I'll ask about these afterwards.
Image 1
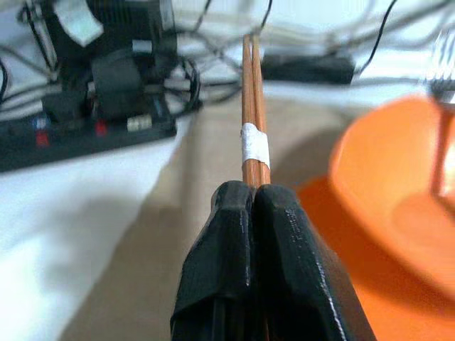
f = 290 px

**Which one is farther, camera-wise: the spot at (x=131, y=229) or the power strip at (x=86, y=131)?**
The power strip at (x=86, y=131).

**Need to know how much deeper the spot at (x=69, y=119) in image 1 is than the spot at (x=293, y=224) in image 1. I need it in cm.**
Approx. 21.6cm.

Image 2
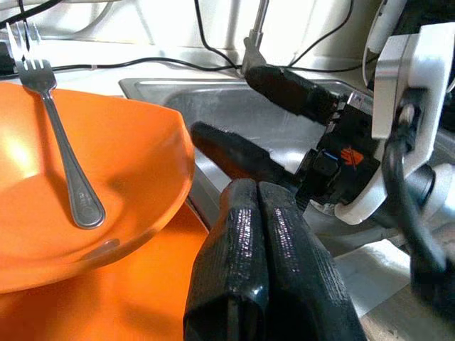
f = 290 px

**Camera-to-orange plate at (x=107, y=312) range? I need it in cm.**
Approx. 16.7cm.

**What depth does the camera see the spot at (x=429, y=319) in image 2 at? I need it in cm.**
Approx. 20.9cm.

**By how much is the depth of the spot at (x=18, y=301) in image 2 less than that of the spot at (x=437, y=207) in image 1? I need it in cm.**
5.4cm.

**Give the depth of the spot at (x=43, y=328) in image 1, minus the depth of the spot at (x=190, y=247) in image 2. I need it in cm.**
-5.3cm.

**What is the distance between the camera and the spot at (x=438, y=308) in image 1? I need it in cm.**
Approx. 15.7cm.

